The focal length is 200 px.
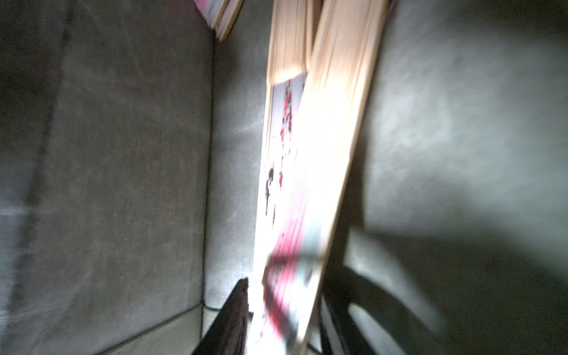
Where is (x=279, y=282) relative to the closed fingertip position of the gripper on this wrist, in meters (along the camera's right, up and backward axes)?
(-0.002, 0.001, -0.003)

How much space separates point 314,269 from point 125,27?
169 mm

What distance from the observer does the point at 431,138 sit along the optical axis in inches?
2.47

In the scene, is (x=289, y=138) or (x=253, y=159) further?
(x=253, y=159)

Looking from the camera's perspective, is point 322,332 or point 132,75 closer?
point 322,332

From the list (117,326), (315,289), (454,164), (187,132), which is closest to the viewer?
(454,164)

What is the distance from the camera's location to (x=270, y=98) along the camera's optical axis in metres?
0.123

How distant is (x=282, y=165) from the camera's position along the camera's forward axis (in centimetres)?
11.1

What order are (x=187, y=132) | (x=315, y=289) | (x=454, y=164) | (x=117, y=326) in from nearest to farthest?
(x=454, y=164)
(x=315, y=289)
(x=117, y=326)
(x=187, y=132)

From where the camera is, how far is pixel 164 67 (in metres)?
0.143

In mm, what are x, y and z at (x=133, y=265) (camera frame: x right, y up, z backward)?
(-86, -48, -116)

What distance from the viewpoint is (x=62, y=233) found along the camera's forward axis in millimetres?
92

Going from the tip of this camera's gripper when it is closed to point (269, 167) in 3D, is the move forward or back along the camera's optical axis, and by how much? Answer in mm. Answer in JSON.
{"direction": "forward", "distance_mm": 25}

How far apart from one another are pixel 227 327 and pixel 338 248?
52 mm

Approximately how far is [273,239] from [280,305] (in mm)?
29

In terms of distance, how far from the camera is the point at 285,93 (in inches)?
4.47

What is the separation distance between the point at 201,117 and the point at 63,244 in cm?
11.2

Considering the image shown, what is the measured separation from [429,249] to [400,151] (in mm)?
31

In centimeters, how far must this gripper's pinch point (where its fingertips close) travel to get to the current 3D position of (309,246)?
2.5

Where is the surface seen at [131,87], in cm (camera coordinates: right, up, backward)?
(-9.4, 5.2, -12.5)

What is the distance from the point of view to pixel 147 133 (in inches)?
5.16

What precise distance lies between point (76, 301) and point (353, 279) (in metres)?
0.127

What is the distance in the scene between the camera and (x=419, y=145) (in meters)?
0.065

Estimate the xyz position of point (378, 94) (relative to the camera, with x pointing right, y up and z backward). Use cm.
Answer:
(3.7, 2.9, -7.7)

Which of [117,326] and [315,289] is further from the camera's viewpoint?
[117,326]

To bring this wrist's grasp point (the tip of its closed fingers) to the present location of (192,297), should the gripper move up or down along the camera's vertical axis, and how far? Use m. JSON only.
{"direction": "down", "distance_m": 0.035}

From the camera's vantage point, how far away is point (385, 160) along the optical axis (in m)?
0.074
